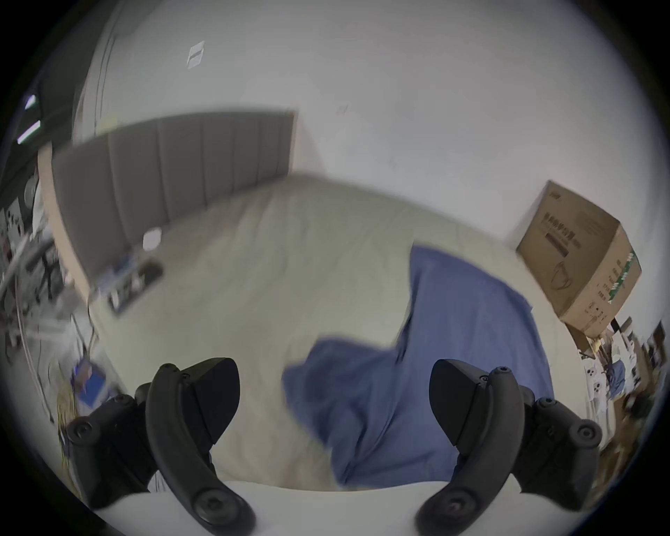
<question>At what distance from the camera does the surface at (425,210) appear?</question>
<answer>99.7 cm.</answer>
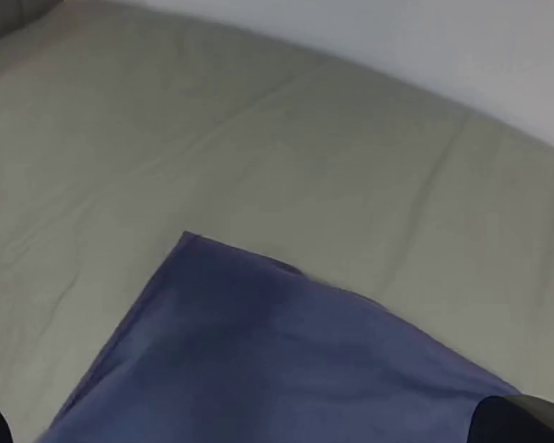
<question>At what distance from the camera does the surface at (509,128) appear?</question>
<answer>68.5 cm.</answer>
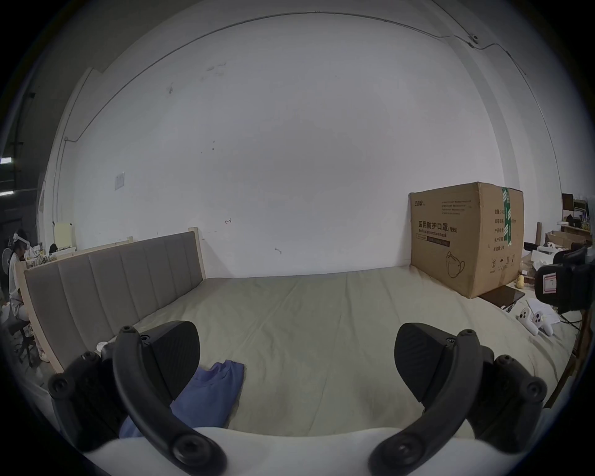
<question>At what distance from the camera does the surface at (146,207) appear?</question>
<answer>117.2 cm.</answer>
